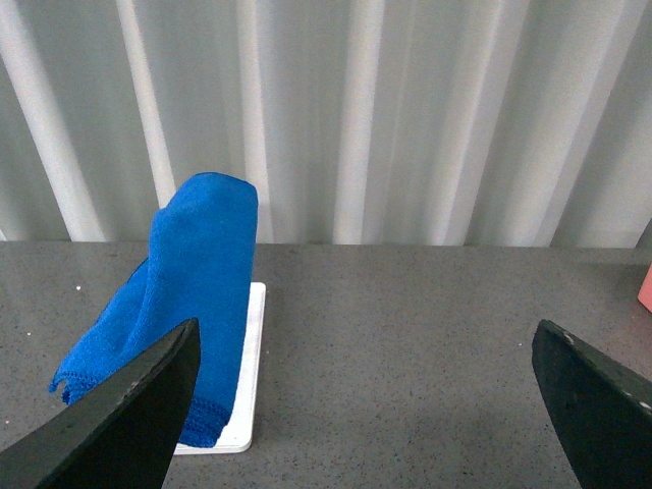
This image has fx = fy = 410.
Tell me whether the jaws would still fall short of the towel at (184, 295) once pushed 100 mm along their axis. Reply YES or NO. YES
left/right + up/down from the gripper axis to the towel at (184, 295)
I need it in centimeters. left: 11.6; down: 11.6
